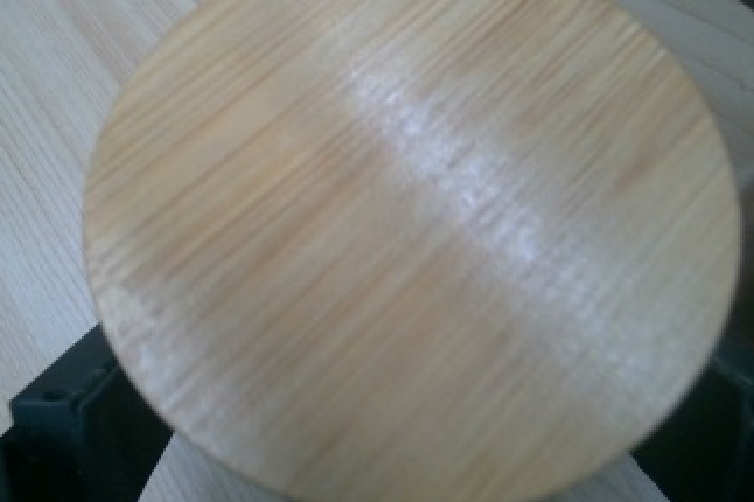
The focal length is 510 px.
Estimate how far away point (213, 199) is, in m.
0.053
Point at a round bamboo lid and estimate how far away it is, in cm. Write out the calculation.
Pixel: (416, 253)
Edges: (87, 258), (738, 258)
Size in the image = 738 - 87 = 651 px
Actual size ~ 6.4 cm
Distance from the camera = focal length * actual size / size in the image = 510 * 6.4 / 651 = 5.0 cm
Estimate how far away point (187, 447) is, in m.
0.127
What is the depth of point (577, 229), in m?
0.050
